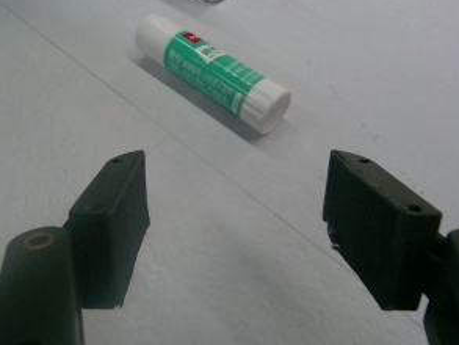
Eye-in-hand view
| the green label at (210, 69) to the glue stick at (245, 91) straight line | 0.9 inches. |
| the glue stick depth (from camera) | 6.6 inches. |
